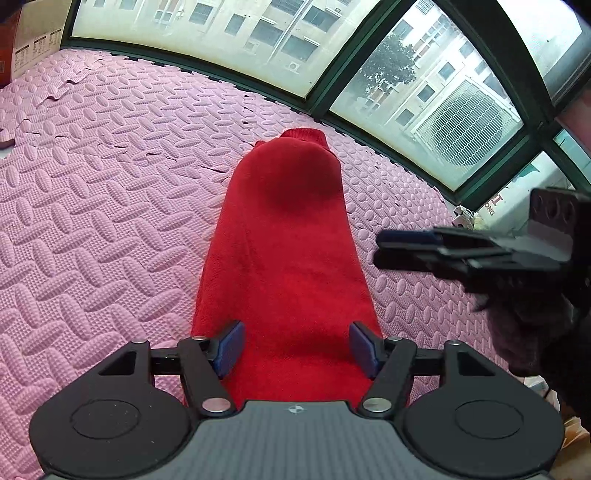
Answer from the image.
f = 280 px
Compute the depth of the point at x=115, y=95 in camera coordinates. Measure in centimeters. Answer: It's about 24.1cm away.
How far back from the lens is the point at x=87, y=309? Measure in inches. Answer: It's about 5.0in away.
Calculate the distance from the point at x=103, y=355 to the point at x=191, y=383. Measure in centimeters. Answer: Best guess: 9.6cm.
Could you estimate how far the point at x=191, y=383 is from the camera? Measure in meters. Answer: It's about 0.069m away.
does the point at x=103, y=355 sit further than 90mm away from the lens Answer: Yes
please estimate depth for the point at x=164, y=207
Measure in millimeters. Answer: It's about 201mm away.
